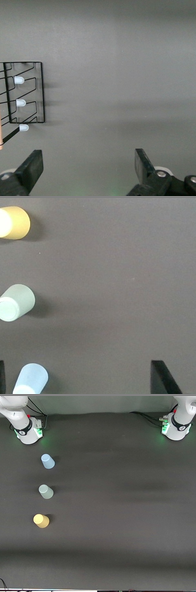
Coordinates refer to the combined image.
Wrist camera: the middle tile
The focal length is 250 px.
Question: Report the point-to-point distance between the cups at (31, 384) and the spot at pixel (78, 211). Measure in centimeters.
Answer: 41.8

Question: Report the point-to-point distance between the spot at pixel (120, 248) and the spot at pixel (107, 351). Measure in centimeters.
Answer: 26.4

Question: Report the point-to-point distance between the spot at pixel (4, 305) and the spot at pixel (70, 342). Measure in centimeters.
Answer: 20.3

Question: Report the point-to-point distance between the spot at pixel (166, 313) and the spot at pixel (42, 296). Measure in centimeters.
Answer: 30.5

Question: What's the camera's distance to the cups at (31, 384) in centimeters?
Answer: 59.7

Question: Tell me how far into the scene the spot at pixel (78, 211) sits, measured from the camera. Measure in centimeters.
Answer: 55.2

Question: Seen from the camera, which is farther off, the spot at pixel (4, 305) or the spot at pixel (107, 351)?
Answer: spot at pixel (107, 351)

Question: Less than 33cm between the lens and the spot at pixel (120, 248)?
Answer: no

